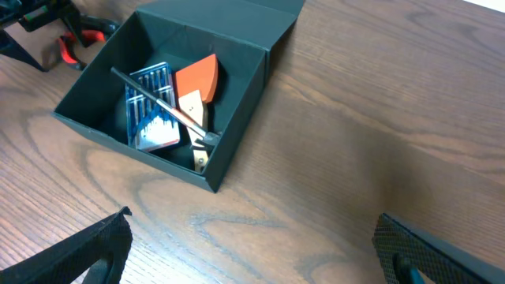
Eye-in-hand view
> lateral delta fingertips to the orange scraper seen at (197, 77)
I'd say 76 mm to the left.
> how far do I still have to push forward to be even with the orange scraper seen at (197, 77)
Still 294 mm.
